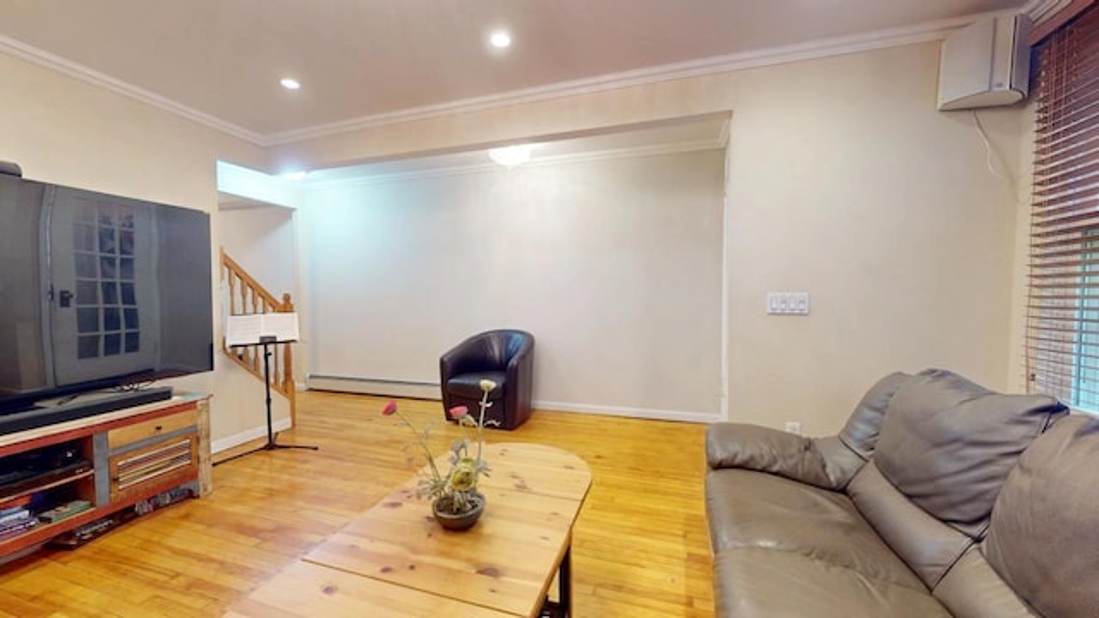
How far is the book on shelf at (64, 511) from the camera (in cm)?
209.4
